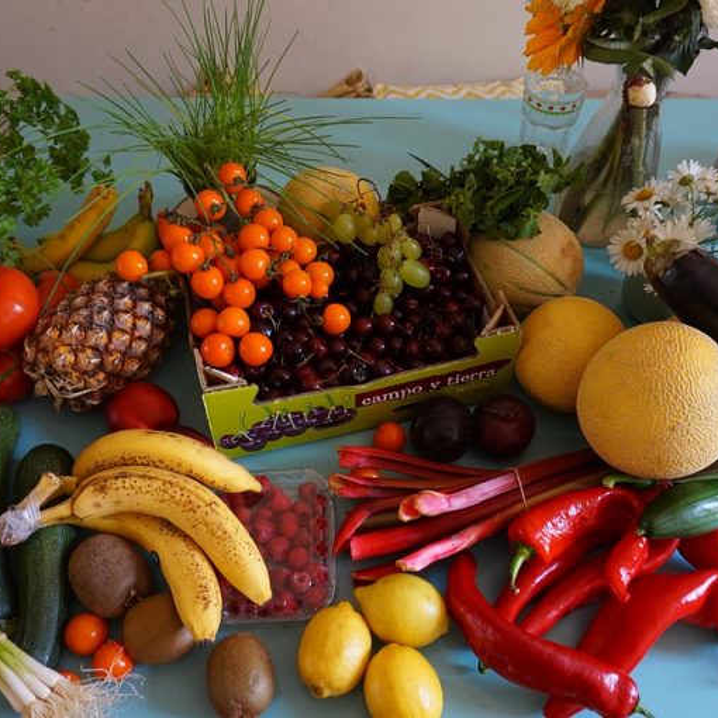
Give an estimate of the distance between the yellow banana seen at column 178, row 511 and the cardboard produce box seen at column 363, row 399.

22.4 cm

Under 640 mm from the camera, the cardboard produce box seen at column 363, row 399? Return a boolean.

False

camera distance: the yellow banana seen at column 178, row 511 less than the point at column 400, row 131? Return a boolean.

True

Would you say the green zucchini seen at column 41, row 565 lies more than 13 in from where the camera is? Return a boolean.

True

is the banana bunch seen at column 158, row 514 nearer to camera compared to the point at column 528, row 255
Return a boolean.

True

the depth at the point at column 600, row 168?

106.4 cm

